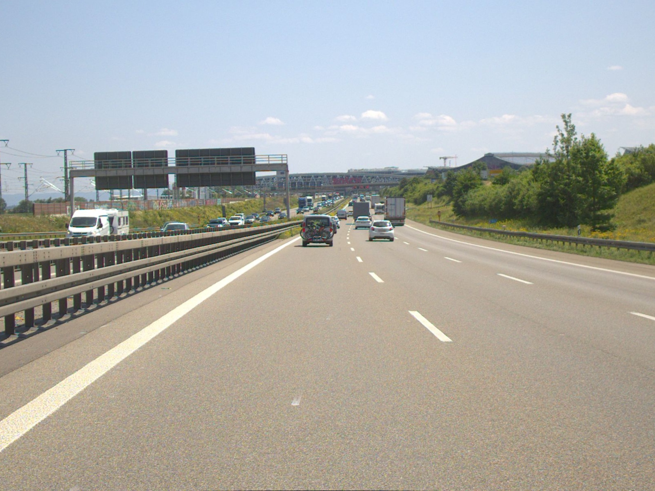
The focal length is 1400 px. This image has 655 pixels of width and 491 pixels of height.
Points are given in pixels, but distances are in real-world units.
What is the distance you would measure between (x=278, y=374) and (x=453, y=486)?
5.92 metres

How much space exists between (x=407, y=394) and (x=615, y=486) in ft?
14.4

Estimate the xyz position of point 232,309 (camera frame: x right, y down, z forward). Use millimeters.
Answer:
(-1574, 1063, 23312)

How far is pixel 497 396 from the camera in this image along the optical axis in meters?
12.2

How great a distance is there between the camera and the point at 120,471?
8443mm

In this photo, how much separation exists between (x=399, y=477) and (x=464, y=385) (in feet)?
15.3

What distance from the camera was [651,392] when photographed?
493 inches

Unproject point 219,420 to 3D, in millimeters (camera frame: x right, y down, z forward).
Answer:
(-818, 1312, 10588)

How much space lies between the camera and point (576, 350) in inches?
657

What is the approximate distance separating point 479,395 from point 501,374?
1.78 metres

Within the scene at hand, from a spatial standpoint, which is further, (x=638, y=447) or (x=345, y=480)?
(x=638, y=447)

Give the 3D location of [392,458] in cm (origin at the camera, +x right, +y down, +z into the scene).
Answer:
(42, 137, 907)

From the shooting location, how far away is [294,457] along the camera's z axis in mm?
9028

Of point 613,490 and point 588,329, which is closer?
point 613,490

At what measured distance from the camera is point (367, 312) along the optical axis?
75.6 ft

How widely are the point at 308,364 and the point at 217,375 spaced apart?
4.58ft

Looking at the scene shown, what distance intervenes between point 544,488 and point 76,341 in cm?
1026

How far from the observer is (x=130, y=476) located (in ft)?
27.2

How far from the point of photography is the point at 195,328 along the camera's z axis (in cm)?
1919

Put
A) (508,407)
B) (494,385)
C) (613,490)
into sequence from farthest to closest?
(494,385), (508,407), (613,490)

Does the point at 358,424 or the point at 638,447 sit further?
the point at 358,424

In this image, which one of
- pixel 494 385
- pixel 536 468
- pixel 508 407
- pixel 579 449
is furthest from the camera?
pixel 494 385

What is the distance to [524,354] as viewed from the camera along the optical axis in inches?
633
